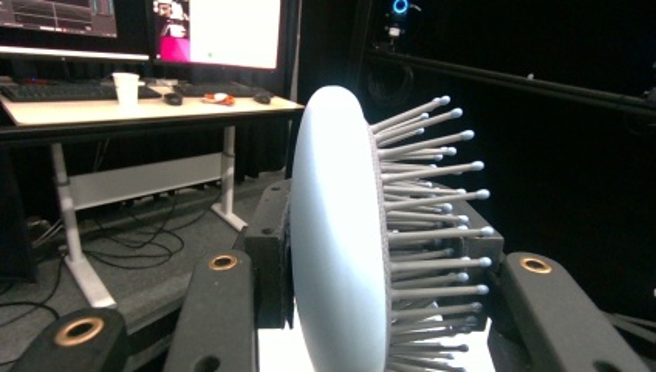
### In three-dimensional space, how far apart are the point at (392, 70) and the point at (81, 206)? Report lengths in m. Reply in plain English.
Straight-line distance, the point at (392, 70) to the point at (81, 206): 1.42 m.

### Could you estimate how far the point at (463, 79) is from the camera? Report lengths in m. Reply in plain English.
Relative to the camera, the point at (463, 79) sits at a depth of 1.25 m.

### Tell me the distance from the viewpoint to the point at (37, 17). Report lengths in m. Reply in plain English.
The camera is separated from the point at (37, 17) by 1.05 m.

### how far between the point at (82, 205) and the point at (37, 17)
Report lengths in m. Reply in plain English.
Straight-line distance, the point at (82, 205) to the point at (37, 17): 0.70 m.

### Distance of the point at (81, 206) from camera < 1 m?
No

